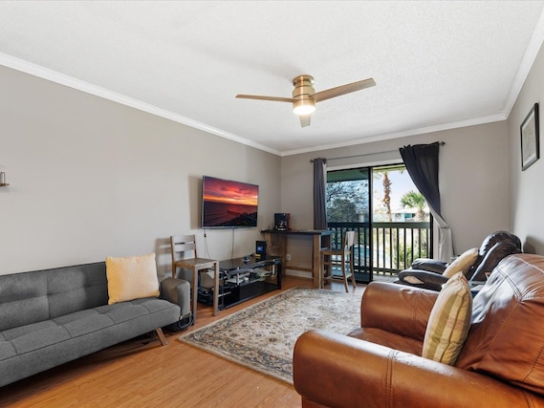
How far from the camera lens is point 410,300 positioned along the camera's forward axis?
1.73 meters

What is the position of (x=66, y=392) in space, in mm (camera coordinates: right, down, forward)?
(-1393, 1275, 1851)

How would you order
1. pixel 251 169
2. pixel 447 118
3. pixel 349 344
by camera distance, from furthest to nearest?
1. pixel 251 169
2. pixel 447 118
3. pixel 349 344

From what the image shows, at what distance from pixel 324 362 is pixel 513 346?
606mm

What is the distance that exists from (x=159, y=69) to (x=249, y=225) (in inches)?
111

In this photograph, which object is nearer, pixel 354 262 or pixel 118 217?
pixel 118 217

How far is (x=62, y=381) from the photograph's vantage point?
1.97m

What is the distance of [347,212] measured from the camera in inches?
204

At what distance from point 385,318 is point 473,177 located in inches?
128

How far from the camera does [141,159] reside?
10.7 ft

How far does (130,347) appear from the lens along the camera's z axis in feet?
8.12

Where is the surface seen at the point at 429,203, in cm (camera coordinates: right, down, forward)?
(235, -1, 419)

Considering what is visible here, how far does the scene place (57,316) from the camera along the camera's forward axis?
227cm

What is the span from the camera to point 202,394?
1857 mm

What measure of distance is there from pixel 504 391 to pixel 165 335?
2676mm

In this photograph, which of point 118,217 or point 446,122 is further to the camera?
point 446,122

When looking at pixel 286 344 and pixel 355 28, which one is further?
pixel 286 344

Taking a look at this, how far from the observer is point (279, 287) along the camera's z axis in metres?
4.40

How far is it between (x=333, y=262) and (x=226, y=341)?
299 cm

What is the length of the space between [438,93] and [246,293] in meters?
3.49

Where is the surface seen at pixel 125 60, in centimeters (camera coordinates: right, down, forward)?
(-126, -123, 237)

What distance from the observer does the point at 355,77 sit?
2.68m

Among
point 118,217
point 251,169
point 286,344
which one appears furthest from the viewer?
point 251,169
